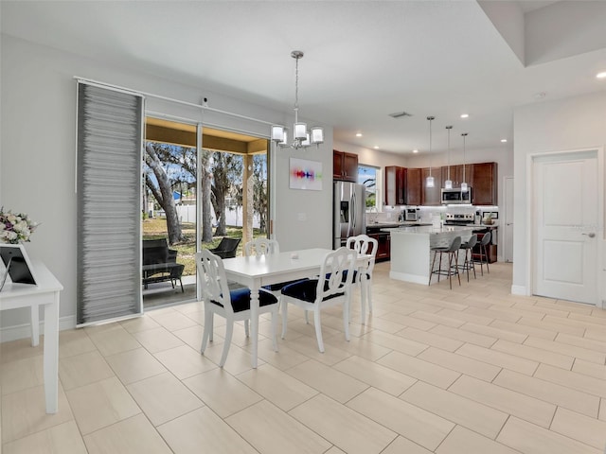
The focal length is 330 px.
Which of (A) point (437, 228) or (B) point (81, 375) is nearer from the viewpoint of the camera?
(B) point (81, 375)

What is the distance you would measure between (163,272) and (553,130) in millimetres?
5480

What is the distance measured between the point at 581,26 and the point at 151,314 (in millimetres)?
5405

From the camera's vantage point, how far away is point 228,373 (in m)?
2.48

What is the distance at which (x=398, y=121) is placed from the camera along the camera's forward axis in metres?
5.72

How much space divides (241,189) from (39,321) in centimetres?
278

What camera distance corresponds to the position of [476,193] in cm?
801

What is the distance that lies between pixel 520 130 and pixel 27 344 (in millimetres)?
6326

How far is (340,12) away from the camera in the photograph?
2.58 meters

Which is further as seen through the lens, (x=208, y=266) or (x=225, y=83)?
(x=225, y=83)

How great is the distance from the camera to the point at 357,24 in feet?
8.95

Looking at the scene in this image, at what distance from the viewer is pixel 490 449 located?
1.68 metres

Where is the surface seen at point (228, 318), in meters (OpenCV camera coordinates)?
(-0.57, 0.70, 2.56)

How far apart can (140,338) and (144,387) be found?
0.99m

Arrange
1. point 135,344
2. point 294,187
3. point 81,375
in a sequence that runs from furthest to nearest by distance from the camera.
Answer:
point 294,187, point 135,344, point 81,375

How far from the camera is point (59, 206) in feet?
10.8

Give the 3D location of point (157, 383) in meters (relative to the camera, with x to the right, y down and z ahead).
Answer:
(-1.02, 1.10, 2.34)

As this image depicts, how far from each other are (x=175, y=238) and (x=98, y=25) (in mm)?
2317

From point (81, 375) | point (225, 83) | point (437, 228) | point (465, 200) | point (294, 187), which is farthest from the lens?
point (465, 200)

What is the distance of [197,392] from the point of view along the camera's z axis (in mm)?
2211

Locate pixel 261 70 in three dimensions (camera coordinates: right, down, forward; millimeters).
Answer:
(-454, -1728, 3672)

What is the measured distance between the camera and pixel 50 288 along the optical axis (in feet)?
6.35

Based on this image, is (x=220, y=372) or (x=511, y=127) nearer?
(x=220, y=372)
